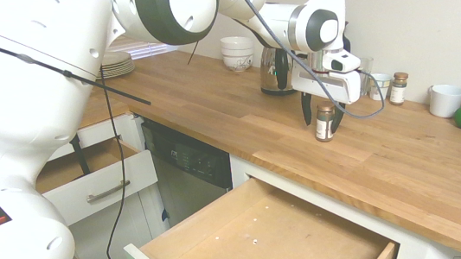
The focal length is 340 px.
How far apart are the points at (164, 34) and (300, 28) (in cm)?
37.9
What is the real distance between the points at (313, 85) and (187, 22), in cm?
53.6
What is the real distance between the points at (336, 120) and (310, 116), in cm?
9.3
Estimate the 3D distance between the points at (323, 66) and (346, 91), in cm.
7.9
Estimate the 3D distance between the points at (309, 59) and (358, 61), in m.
0.118
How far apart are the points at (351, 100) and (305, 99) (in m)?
0.151
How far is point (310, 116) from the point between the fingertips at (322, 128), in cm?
4.8
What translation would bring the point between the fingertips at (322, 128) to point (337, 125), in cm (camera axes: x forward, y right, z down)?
-4.2, 3.6, -0.2
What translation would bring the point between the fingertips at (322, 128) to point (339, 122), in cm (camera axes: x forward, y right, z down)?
-4.5, 4.0, -1.0
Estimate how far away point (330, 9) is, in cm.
72.4
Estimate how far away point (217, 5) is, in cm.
41.1
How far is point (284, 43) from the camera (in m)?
0.743
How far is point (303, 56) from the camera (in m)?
0.881
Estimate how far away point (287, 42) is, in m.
0.737
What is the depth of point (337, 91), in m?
0.833
